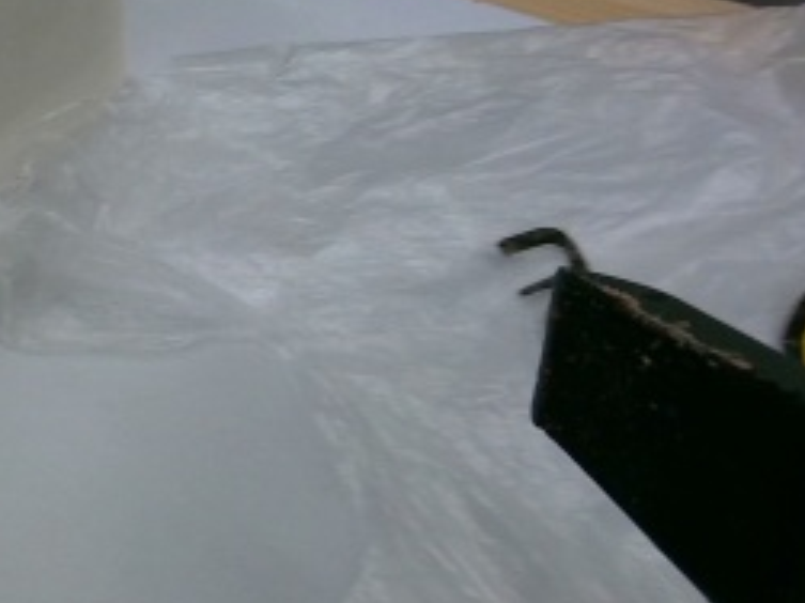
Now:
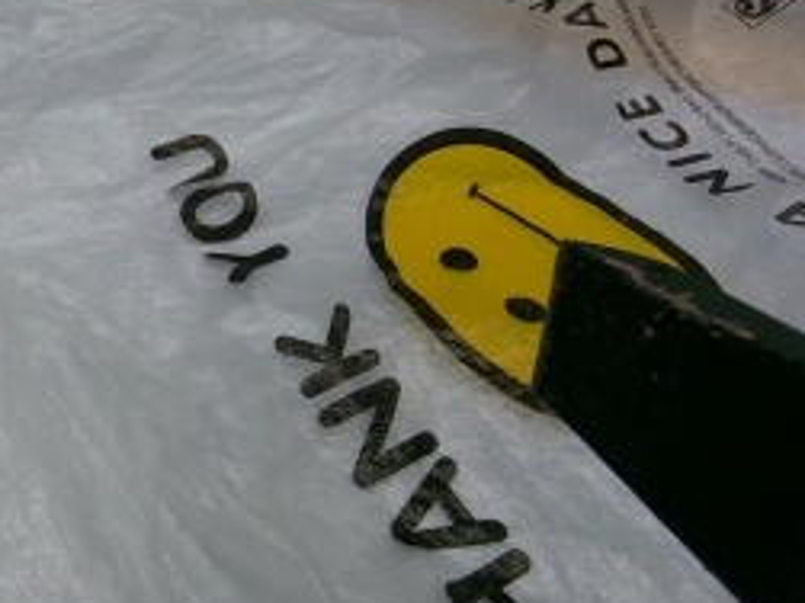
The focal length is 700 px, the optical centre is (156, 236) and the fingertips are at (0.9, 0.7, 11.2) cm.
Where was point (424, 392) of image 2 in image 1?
out of view
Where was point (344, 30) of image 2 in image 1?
[736, 117]
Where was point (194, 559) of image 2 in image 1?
out of view
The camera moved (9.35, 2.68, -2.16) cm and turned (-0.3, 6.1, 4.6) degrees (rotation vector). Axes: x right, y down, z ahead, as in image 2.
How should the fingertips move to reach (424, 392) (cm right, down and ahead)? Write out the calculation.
Match in image 1: out of view, so can't triangulate
Depth by eye ≈ 20.7 cm
Right of the camera = (x − centre x) × depth / focal length = (424 − 156) × 20.7 / 700 = 7.9 cm
Down from the camera = (y − centre y) × depth / focal length = (392 − 236) × 20.7 / 700 = 4.6 cm
Offset = (right, down, depth) − fingertips = (7.9, 4.6, 20.7) − (0.9, 0.7, 11.2) = (7.0, 3.9, 9.5) cm
Between the fingers? no
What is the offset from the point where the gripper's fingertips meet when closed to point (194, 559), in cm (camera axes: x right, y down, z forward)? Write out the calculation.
Match in image 1: out of view, so can't triangulate
Depth by eye ≈ 18.2 cm
Right of the camera = (x − centre x) × depth / focal length = (194 − 156) × 18.2 / 700 = 1.0 cm
Down from the camera = (y − centre y) × depth / focal length = (559 − 236) × 18.2 / 700 = 8.4 cm
Offset = (right, down, depth) − fingertips = (1.0, 8.4, 18.2) − (0.9, 0.7, 11.2) = (0.1, 7.7, 7.0) cm
Between the fingers? no
